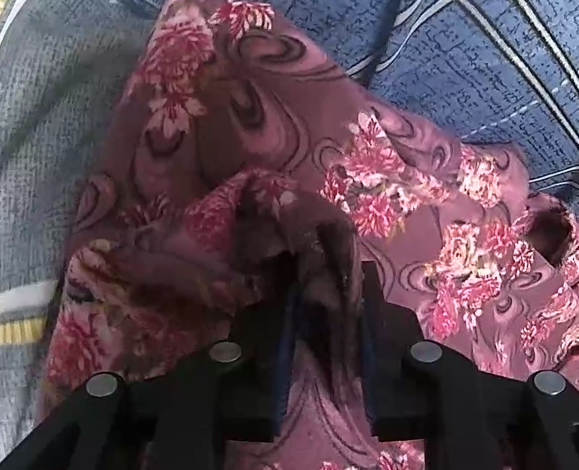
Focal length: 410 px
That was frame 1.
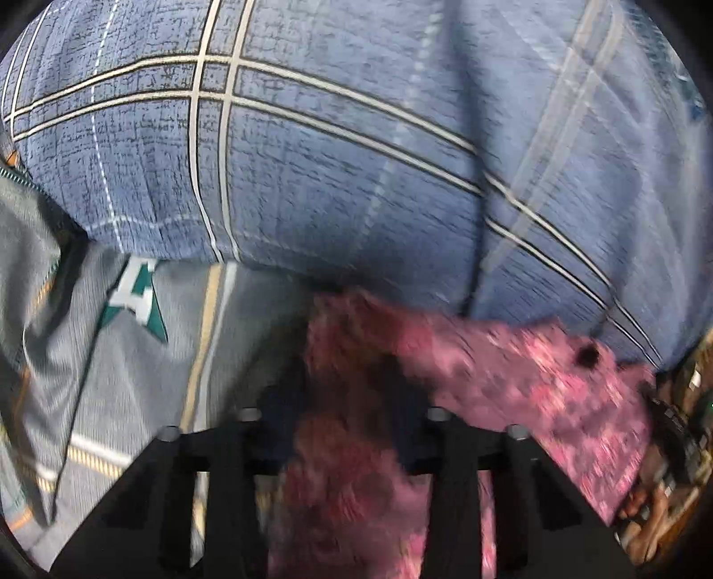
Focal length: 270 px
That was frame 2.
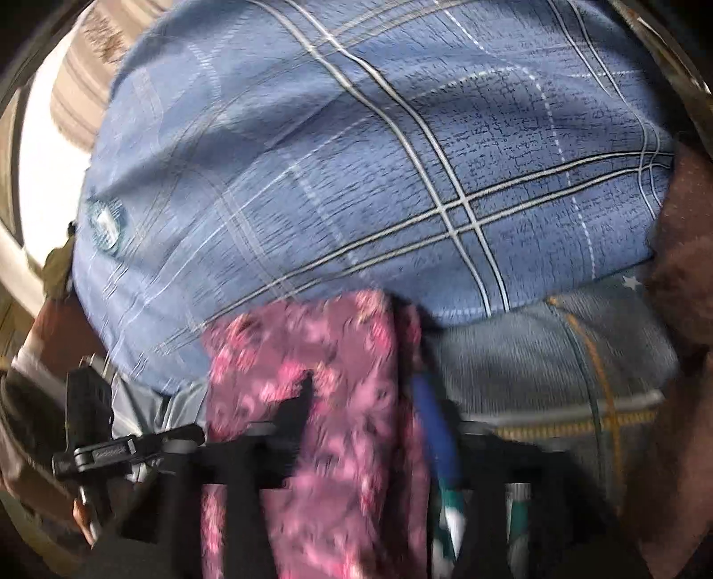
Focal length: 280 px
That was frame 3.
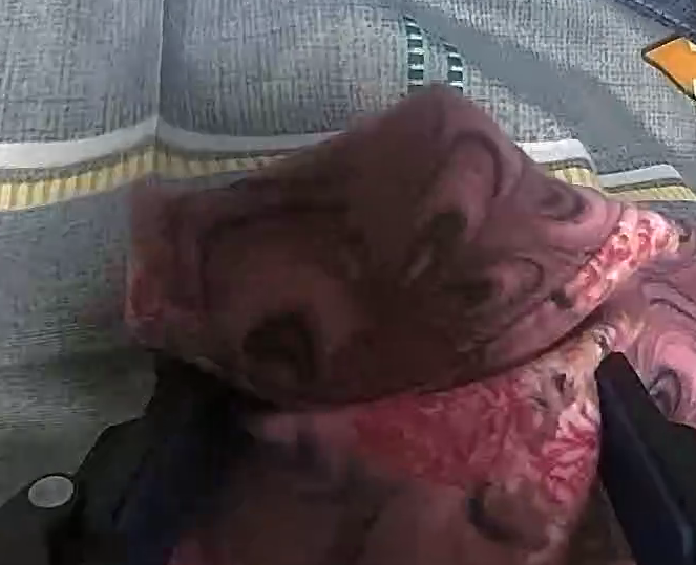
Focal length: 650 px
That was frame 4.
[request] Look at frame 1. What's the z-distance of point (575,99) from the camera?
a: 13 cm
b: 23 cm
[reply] a
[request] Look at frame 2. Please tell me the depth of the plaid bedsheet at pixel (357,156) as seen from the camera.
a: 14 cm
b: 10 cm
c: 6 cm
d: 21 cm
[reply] b
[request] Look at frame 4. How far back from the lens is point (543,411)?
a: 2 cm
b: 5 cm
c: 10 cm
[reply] c
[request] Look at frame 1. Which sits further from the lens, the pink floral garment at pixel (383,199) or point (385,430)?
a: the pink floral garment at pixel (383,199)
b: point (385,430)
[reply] a
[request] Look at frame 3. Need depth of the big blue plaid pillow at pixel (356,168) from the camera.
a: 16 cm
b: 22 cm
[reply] a
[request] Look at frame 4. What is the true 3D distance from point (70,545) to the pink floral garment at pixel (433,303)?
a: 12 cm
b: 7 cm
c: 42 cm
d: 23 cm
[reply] b
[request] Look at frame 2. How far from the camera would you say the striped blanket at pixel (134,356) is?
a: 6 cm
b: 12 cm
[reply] b
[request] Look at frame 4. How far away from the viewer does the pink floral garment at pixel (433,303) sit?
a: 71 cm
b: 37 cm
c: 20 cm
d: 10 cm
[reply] d
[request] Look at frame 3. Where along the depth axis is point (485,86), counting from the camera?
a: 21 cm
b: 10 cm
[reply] b
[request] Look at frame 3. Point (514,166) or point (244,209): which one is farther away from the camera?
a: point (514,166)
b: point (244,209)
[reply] b
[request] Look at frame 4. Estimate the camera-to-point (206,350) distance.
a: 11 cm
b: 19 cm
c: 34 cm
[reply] a
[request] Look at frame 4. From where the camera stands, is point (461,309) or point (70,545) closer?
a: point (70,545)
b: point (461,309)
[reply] a
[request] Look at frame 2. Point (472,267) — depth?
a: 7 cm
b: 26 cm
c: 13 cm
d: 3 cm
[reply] c
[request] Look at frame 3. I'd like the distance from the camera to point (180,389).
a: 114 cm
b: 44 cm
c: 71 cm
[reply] b
